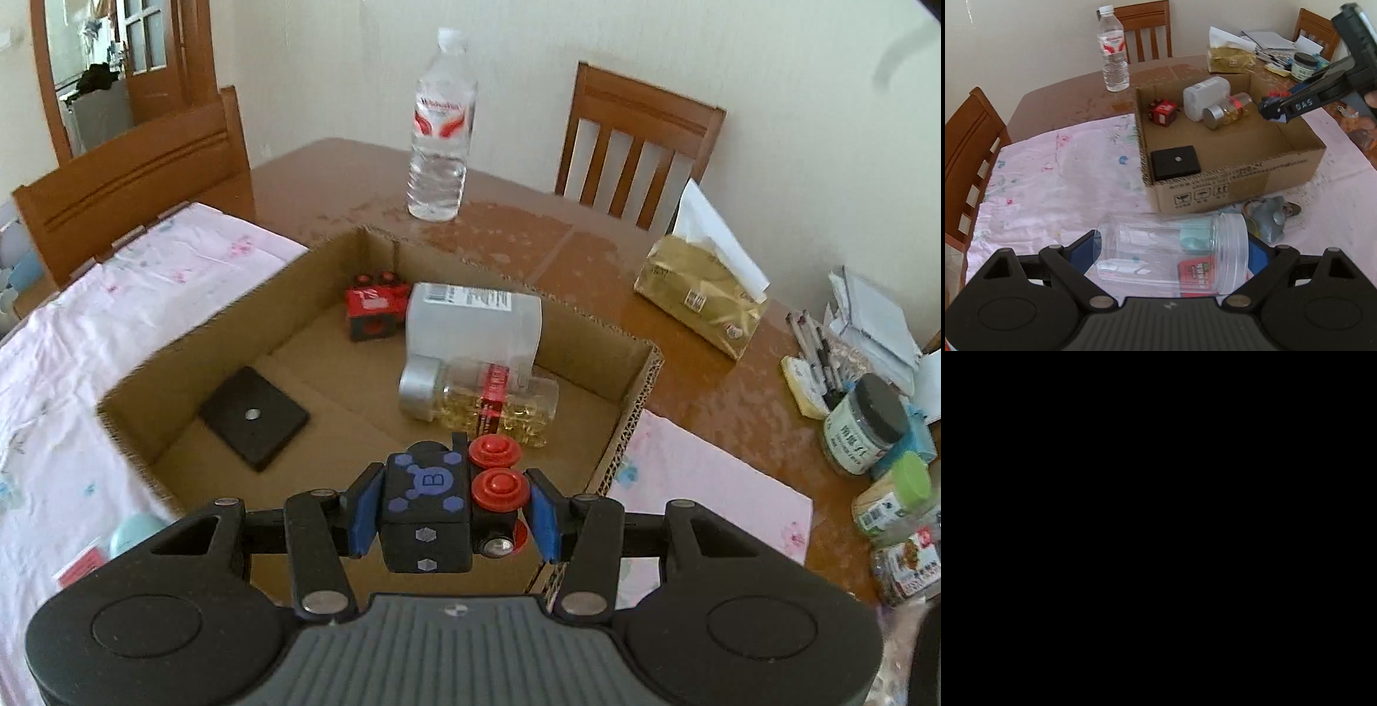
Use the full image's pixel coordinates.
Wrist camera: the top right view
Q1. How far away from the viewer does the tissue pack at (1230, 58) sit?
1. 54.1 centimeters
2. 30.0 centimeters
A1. 1

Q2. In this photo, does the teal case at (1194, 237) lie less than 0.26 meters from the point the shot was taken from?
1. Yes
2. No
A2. 1

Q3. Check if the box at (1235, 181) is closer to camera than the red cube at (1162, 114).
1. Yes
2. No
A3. 1

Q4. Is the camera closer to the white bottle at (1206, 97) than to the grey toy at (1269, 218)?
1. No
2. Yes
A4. 1

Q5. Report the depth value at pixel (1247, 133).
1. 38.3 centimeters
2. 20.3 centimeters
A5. 1

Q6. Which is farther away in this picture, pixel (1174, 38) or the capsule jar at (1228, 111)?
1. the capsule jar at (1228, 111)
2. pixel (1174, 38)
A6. 2

